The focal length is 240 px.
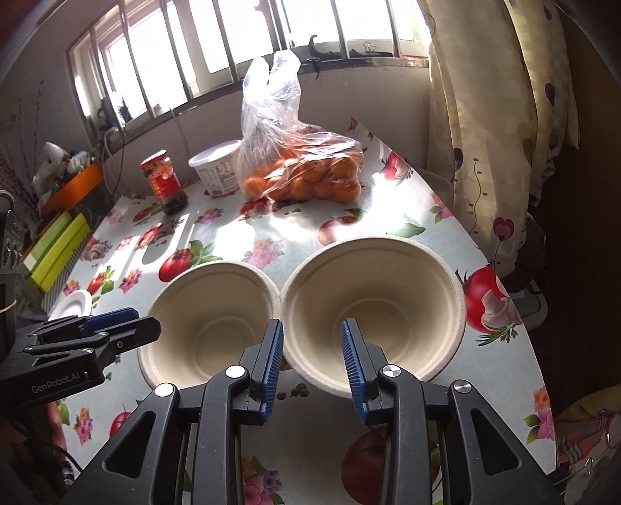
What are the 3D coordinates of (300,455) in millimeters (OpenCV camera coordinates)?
(-7, 137, 132)

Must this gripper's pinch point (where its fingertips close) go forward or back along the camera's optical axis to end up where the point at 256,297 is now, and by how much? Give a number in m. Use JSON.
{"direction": "forward", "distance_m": 0.071}

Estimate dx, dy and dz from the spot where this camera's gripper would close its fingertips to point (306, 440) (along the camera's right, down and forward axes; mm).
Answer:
(-4, 91, 11)

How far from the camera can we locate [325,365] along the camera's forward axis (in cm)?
16.2

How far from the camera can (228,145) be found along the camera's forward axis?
1.406ft

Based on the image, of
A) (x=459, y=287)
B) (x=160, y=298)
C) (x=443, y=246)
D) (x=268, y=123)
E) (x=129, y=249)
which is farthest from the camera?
(x=129, y=249)

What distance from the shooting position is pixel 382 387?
0.073 metres

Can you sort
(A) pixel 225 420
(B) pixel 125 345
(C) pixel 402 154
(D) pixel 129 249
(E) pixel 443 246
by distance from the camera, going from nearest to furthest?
(A) pixel 225 420 < (B) pixel 125 345 < (E) pixel 443 246 < (D) pixel 129 249 < (C) pixel 402 154

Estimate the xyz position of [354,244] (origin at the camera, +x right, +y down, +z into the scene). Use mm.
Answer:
(37, -17, 198)

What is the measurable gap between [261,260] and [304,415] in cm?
18.6

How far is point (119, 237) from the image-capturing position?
46.5 centimetres

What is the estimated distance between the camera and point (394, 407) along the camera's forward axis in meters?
0.061

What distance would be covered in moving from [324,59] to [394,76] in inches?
7.09

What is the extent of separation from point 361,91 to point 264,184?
37.8 centimetres

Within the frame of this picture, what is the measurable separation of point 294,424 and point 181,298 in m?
0.154

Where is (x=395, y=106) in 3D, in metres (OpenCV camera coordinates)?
(0.221, -0.408, 0.489)

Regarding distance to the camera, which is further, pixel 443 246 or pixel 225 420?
pixel 443 246

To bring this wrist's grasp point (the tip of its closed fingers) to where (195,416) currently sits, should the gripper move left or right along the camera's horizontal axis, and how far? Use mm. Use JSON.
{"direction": "left", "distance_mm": 40}

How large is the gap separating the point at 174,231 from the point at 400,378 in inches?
17.43

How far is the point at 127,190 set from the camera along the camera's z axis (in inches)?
24.23

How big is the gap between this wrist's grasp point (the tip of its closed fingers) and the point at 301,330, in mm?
44

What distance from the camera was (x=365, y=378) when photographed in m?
0.075

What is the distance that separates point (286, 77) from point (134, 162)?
641mm

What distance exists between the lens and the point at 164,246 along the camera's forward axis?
0.365 m

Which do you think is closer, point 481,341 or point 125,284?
point 481,341

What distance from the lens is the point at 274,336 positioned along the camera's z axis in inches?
4.18
